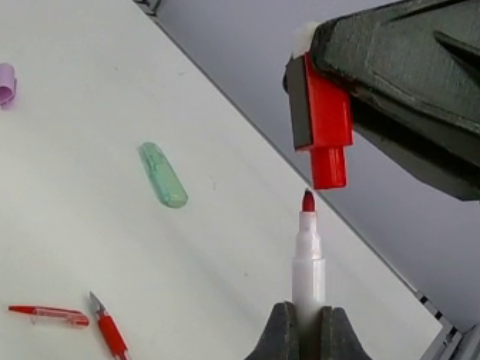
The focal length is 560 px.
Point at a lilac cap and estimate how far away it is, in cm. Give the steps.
Location: (0, 87)
Endpoints: (0, 64), (0, 106)
Span in the image = 106 - 64 = 42 px
True span ≈ 3.9 cm
Depth = focal length · true span / span in the image = 560 · 3.9 / 42 = 52.0 cm
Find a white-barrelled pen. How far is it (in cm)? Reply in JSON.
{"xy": [308, 283], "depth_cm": 13.9}
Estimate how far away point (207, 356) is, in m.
0.443
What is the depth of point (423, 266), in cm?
82.2
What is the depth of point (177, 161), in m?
0.601
